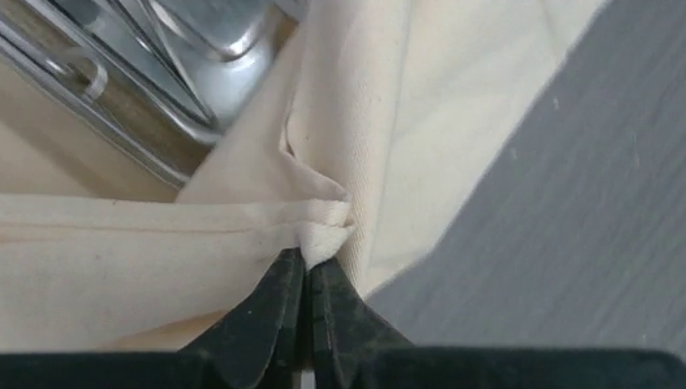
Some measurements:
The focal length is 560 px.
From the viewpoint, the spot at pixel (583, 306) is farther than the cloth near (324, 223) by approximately 15.9 cm.
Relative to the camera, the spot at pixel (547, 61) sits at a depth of 29.2 cm.
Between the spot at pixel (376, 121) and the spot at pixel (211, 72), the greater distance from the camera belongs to the spot at pixel (211, 72).
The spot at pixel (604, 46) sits 29.9 cm from the camera.
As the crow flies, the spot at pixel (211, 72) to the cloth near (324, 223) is 14.2 cm.
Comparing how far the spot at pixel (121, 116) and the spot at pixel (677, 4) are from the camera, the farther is the spot at pixel (677, 4).
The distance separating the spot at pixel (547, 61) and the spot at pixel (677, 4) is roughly 8.1 cm.
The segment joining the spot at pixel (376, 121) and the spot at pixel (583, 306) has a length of 20.9 cm.
